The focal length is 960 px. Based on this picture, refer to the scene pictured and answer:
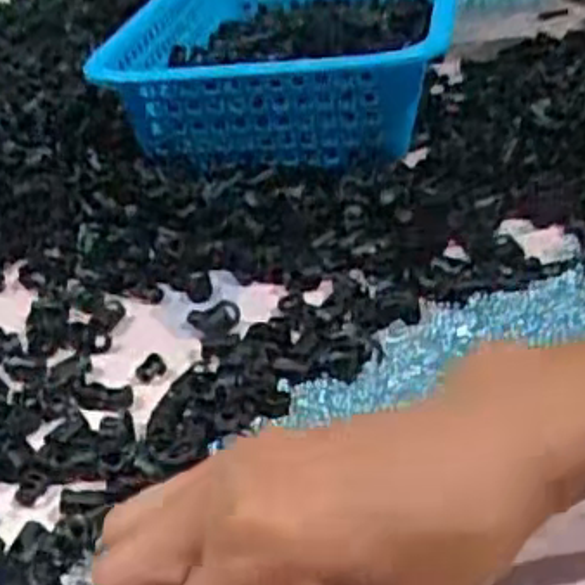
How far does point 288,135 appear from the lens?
58.7cm

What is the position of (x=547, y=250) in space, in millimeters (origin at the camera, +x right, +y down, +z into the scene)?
(130, -21, 497)

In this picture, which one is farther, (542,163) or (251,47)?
(251,47)

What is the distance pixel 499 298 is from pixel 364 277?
0.077 m

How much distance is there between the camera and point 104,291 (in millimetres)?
511

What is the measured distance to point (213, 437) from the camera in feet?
1.283

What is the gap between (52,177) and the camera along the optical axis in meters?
0.588

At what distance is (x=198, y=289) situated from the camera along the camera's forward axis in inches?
20.25

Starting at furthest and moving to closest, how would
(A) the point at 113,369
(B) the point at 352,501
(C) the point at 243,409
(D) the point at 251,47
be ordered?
1. (D) the point at 251,47
2. (A) the point at 113,369
3. (C) the point at 243,409
4. (B) the point at 352,501

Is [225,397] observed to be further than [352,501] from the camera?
Yes

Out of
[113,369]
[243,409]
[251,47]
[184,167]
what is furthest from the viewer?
[251,47]

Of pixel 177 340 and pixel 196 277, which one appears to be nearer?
pixel 177 340

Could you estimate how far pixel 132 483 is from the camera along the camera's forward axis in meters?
0.366

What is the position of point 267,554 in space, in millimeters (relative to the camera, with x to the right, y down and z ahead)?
(-6, 67, 241)

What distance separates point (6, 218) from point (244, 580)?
15.20 inches

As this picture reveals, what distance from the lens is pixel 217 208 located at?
21.69 inches

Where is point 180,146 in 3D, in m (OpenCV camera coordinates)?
(-0.069, -0.089, 0.596)

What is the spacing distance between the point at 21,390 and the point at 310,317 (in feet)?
0.464

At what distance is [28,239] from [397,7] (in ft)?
1.073

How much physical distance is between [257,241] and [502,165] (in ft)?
0.479

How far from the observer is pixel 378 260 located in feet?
1.659

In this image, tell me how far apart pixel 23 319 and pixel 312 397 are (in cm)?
17.7

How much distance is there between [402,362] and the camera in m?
0.419
